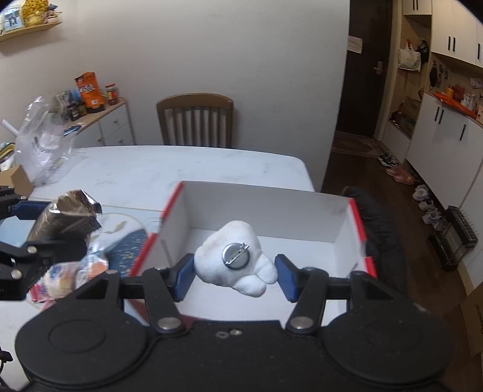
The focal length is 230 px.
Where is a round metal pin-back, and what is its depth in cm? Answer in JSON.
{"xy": [235, 256], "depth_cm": 13.8}
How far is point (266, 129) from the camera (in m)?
1.260
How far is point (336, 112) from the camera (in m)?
1.127
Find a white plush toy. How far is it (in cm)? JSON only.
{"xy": [250, 279], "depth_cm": 13.8}
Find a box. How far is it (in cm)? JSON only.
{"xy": [317, 230], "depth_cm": 37.8}
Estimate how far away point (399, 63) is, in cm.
173.5
